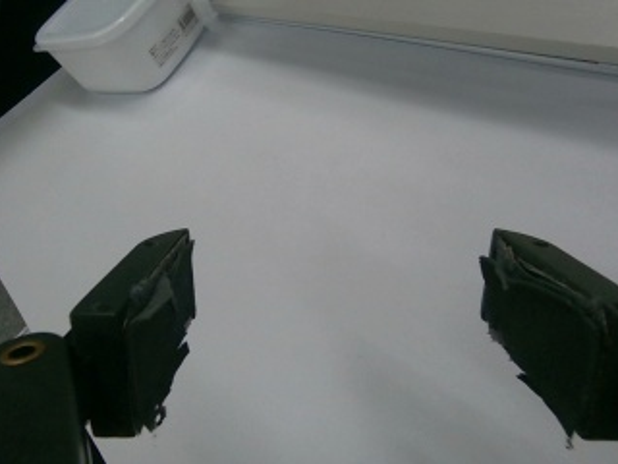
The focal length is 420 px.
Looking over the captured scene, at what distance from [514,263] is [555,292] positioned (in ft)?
0.040

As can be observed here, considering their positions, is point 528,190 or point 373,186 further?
point 373,186

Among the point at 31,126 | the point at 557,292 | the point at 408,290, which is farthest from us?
the point at 31,126

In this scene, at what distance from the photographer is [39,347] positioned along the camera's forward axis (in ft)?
0.211

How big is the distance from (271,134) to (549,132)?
0.162 metres

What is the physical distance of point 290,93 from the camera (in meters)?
0.298

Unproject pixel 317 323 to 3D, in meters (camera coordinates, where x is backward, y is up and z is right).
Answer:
(-0.196, -0.043, 0.004)

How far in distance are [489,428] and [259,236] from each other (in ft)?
0.469

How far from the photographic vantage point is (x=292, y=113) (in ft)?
0.937

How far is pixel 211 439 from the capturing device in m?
0.183

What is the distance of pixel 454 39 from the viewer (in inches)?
9.94

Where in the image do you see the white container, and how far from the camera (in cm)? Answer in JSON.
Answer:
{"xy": [122, 39], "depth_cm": 32.9}

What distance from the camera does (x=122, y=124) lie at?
13.95 inches

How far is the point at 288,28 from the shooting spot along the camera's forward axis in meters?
0.345

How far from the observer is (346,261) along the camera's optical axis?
8.21 inches

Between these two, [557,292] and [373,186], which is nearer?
[557,292]

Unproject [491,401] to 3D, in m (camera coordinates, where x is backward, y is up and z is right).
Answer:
(-0.155, -0.062, 0.067)

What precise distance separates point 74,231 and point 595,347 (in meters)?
0.315
